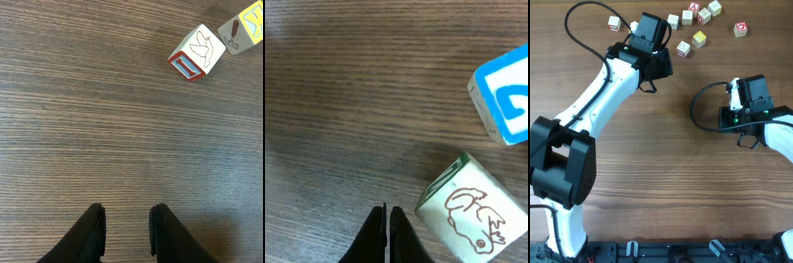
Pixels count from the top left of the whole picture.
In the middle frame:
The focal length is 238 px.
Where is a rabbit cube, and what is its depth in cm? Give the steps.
Position in the image: (474, 215)
Edge pixels: (442, 241), (502, 185)
Apparent span = √((502 − 442)² + (241 − 185)²) = 82 px
Actual span ≈ 3.0 cm
Depth = focal length × actual span / apparent span = 238 × 3.0 / 82 = 8.7 cm
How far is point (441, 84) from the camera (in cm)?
11.5
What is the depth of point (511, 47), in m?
0.106
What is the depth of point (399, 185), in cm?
12.2
